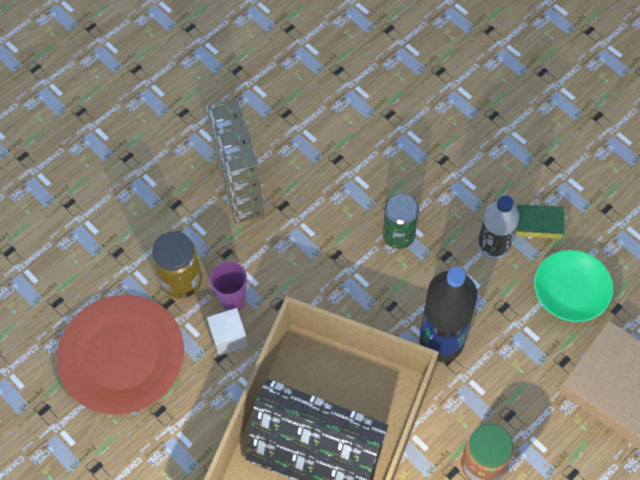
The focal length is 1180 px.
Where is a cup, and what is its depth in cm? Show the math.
Pixel: (229, 284)
Edges: (212, 286), (246, 286)
Apparent size = 246 - 212 = 34 px
Physical size ~ 6.8 cm
Distance from the camera = focal length * physical size / apparent size = 1180 * 6.8 / 34 = 236.0 cm
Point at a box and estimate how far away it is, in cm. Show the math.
Pixel: (312, 437)
Edges: (252, 418), (376, 465)
Apparent size = sqrt((376 - 252)**2 + (465 - 418)**2) = 133 px
Physical size ~ 23.1 cm
Distance from the camera = focal length * physical size / apparent size = 1180 * 23.1 / 133 = 204.9 cm
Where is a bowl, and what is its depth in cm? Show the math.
Pixel: (573, 285)
Edges: (535, 286), (612, 286)
Apparent size = 612 - 535 = 77 px
Physical size ~ 14.9 cm
Distance from the camera = focal length * physical size / apparent size = 1180 * 14.9 / 77 = 228.3 cm
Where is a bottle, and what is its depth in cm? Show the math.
Pixel: (448, 313)
Edges: (424, 308), (470, 320)
Apparent size = sqrt((470 - 424)**2 + (320 - 308)**2) = 48 px
Physical size ~ 8.5 cm
Distance from the camera = focal length * physical size / apparent size = 1180 * 8.5 / 48 = 209.0 cm
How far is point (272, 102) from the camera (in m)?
2.52
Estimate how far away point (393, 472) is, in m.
2.07
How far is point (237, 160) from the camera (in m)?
2.22
